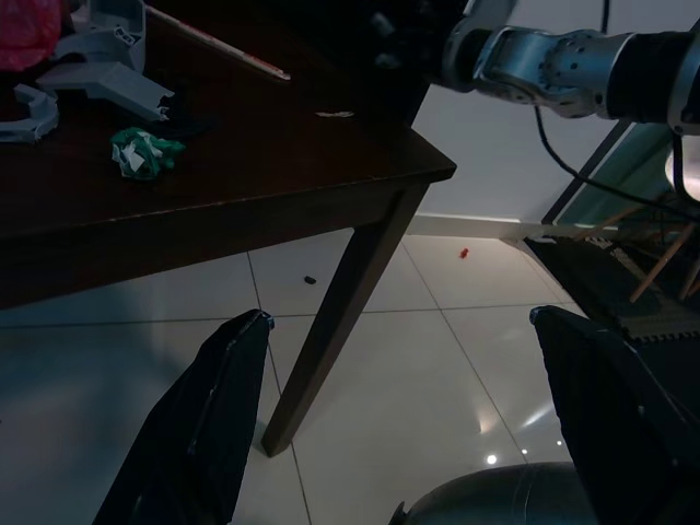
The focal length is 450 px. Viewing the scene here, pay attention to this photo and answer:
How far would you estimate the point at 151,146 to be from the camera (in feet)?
0.89

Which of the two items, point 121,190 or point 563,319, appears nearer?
point 563,319

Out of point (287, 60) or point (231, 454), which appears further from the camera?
point (287, 60)

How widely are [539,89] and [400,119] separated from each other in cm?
18.7

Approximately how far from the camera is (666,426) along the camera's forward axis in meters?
0.07

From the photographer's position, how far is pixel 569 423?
9.1 centimetres

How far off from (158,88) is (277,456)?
71.1cm

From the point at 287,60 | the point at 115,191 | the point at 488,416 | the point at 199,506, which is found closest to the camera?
the point at 199,506

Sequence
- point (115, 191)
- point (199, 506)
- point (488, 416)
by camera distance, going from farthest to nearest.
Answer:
point (488, 416), point (115, 191), point (199, 506)

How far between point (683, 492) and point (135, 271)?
30.0 cm

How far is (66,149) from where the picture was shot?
0.27 m

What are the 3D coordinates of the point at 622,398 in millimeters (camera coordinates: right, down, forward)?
(45, 23, 74)

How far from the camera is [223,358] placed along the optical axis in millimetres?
84

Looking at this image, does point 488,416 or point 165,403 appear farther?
point 488,416

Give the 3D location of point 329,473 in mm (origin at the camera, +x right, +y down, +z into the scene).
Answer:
(-50, 399, 845)

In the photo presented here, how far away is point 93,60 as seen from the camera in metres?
0.33

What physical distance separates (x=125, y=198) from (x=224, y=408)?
0.739ft

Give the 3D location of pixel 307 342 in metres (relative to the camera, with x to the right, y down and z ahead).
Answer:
(-0.069, 0.114, 0.639)

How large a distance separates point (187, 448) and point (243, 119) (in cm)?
35.5

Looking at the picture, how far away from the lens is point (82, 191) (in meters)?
0.25

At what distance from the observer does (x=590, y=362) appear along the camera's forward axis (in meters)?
0.09

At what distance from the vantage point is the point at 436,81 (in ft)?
1.36

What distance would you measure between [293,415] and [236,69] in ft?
1.74
